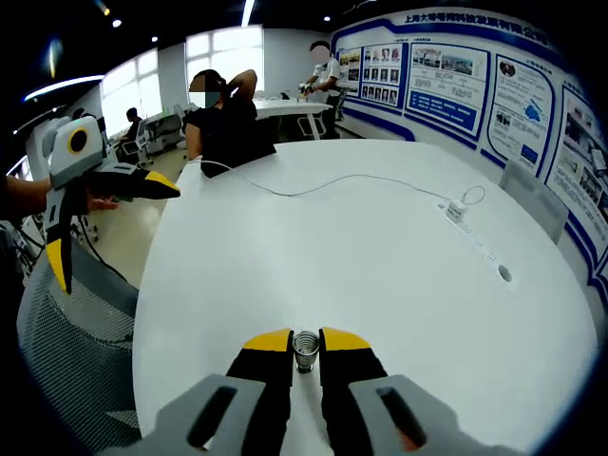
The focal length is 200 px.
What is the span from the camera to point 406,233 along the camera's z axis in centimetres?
31.0

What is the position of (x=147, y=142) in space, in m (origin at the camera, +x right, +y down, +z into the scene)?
(-3.452, -2.010, 2.927)

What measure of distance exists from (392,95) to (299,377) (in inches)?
126.08

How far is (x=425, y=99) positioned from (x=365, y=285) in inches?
103.92

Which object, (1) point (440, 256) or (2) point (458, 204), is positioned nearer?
(1) point (440, 256)

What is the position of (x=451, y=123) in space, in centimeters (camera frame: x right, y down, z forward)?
(158.9, -123.4, 151.1)

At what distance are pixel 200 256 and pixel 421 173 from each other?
0.60 metres

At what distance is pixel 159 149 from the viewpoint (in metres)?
3.19

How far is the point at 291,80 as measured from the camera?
3368 mm

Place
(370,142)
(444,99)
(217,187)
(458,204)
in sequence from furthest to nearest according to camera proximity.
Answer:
(444,99) → (370,142) → (217,187) → (458,204)

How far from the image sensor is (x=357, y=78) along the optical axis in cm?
271.7

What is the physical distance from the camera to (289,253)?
27.5cm

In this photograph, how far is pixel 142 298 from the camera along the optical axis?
0.20m

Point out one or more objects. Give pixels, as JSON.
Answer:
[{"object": "spring", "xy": [305, 351]}]

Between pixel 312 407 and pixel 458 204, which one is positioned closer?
pixel 312 407

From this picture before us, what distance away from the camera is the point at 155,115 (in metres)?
2.72

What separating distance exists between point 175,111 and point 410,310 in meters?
3.75

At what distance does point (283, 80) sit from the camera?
3.33 meters
